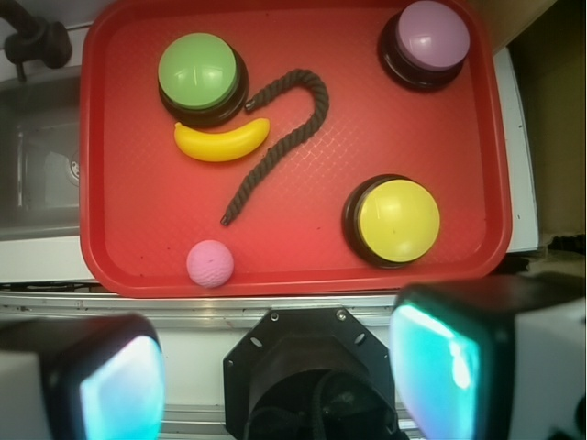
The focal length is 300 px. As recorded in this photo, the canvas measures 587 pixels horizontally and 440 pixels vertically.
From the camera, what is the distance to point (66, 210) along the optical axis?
0.310 meters

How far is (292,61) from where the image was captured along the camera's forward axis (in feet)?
1.009

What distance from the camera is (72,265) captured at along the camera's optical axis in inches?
12.03

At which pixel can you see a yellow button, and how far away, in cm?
(395,220), 26.2 cm

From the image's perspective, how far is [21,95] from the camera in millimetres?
316

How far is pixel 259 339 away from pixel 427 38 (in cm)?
32.5

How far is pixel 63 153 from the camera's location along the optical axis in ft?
1.028

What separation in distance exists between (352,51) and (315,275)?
234mm

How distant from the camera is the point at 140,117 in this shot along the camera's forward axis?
0.306 metres

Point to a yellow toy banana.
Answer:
(222, 142)

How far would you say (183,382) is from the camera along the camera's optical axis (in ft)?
0.943

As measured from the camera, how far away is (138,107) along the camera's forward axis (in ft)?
1.005

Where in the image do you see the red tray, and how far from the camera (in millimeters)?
[110,228], 302 millimeters

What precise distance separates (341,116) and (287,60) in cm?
8.1

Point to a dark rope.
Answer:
[282,146]

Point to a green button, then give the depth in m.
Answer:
[199,76], 0.271 m

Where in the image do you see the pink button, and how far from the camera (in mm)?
[429, 40], 277 mm

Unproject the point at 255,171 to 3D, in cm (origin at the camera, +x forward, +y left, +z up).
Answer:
(29.9, 2.3, 5.2)

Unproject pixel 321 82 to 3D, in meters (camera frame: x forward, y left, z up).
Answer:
(0.301, -0.043, 0.144)
